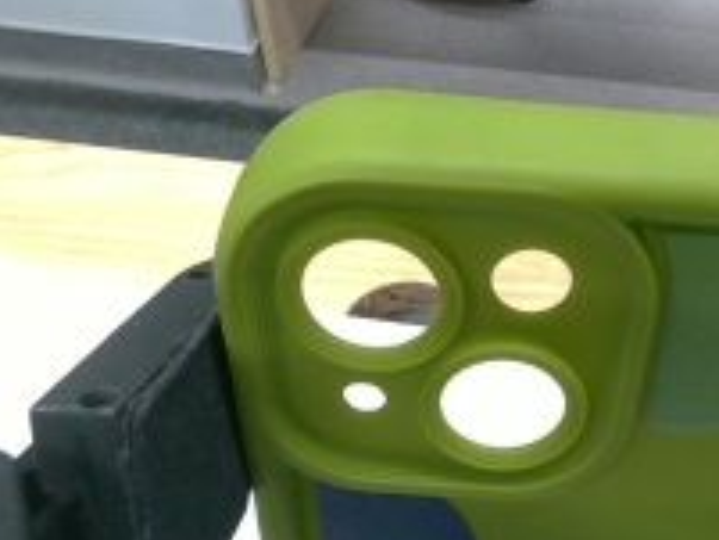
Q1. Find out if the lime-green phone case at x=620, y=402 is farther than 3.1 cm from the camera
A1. yes

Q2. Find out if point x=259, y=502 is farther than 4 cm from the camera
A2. yes

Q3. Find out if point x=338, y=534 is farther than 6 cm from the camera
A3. yes

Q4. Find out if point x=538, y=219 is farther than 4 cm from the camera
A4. yes

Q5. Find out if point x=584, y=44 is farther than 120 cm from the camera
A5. yes

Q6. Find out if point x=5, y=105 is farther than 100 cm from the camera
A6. yes

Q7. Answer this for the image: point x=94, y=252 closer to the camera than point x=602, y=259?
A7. no

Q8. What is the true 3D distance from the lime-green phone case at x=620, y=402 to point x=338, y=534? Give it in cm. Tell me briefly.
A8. Looks like 3.7 cm.

